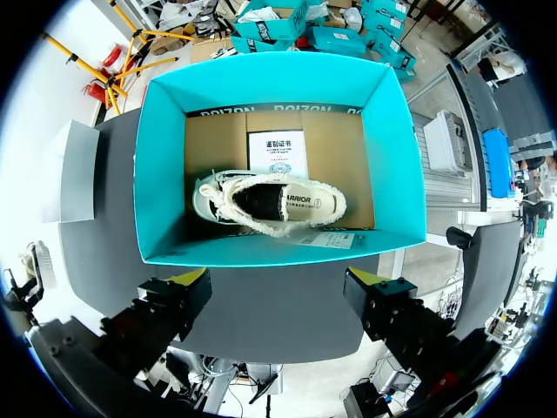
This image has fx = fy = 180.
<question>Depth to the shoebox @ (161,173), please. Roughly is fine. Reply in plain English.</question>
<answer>The distance between the lens and the shoebox @ (161,173) is 26 centimeters.</answer>
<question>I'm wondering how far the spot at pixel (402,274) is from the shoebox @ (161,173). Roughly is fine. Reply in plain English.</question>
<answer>A straight line from the shoebox @ (161,173) to the spot at pixel (402,274) would be 154 centimeters long.</answer>
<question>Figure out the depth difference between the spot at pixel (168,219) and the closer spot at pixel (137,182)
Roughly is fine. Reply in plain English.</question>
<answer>The depth of the spot at pixel (168,219) minus the depth of the spot at pixel (137,182) comes out to 8 centimeters.</answer>
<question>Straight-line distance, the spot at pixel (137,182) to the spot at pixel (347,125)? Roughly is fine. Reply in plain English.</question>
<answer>The vector from the spot at pixel (137,182) to the spot at pixel (347,125) has a length of 39 centimeters.</answer>
